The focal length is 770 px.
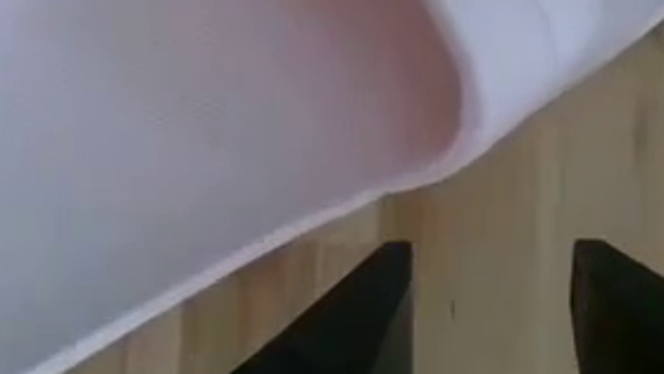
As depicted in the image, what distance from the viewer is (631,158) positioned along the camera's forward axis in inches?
8.18

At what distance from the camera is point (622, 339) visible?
8.2 centimetres

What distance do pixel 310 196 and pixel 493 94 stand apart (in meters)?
0.04

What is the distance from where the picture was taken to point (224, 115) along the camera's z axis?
0.494 feet

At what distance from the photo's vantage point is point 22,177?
0.482ft

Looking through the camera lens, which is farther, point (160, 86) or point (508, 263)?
point (508, 263)

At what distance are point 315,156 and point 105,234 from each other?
41mm

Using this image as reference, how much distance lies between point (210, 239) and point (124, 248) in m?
0.01

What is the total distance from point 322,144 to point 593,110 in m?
0.09

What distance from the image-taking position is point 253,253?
5.96 inches

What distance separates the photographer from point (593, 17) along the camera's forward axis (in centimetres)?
15.0

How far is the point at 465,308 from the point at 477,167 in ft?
0.12

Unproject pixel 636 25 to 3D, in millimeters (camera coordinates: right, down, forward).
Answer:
(72, -38, 173)

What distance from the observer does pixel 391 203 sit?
190 millimetres

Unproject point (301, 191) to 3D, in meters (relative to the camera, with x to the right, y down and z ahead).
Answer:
(-0.005, 0.001, 0.152)

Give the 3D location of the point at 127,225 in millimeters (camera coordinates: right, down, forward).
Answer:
(-36, 7, 145)

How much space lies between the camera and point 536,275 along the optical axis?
19.7 centimetres

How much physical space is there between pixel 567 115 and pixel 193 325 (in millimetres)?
110

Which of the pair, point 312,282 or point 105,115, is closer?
point 105,115

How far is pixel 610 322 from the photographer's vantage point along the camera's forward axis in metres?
0.09

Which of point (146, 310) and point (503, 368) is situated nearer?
point (146, 310)
